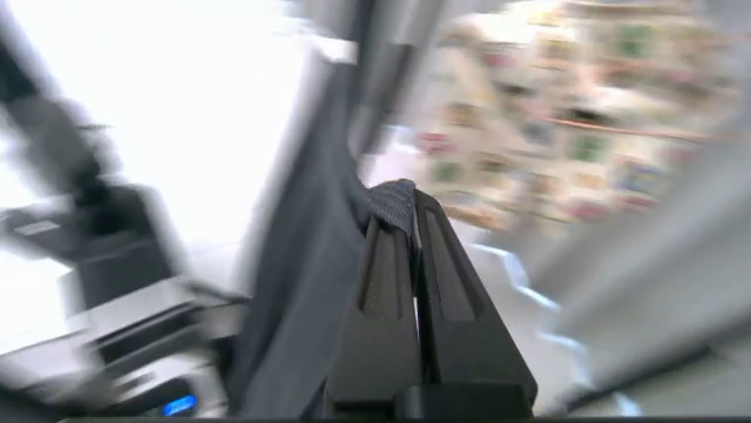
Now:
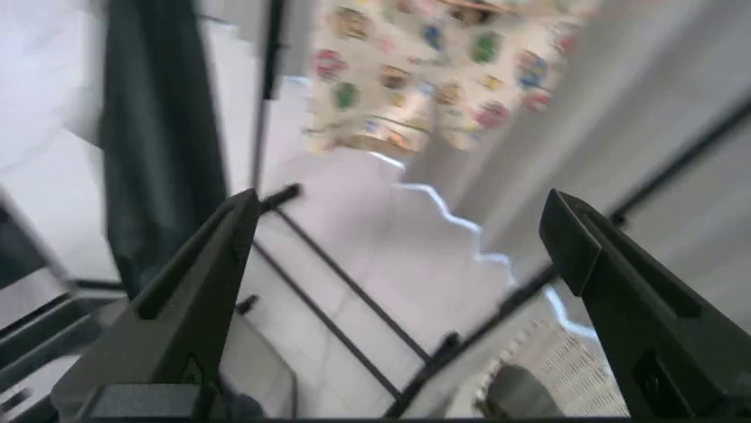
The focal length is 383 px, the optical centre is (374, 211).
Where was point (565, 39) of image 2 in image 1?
[682, 152]
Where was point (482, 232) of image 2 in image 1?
[560, 311]
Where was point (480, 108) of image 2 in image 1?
[575, 202]
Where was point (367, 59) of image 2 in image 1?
[474, 145]
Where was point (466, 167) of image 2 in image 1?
[551, 243]
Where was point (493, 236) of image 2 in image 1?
[569, 319]
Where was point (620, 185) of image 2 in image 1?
[727, 299]
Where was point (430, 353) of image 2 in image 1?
out of view
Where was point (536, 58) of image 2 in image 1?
[643, 165]
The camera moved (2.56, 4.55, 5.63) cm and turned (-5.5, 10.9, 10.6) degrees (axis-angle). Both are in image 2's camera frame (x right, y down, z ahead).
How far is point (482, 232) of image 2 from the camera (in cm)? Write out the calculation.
Same point in image 1: (560, 311)
Lens distortion: small
Without the rotation = (560, 311) rotated by (5.5, -10.9, -10.6) degrees = (485, 241)
Parallax in y = 241 - 232 = 9 px, too small to triangulate
Depth: about 136.5 cm
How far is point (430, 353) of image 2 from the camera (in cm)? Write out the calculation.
Same point in image 1: out of view, so can't triangulate
Depth: about 106.8 cm
